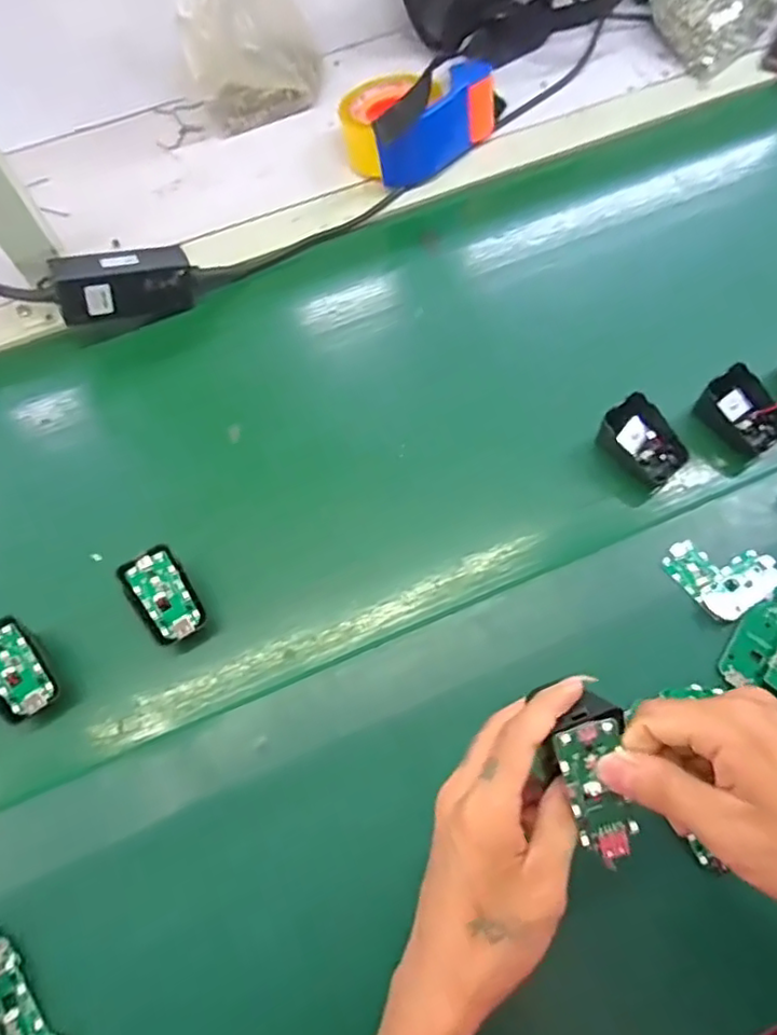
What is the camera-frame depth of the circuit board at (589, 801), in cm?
30.1
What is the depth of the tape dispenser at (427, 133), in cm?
65.0
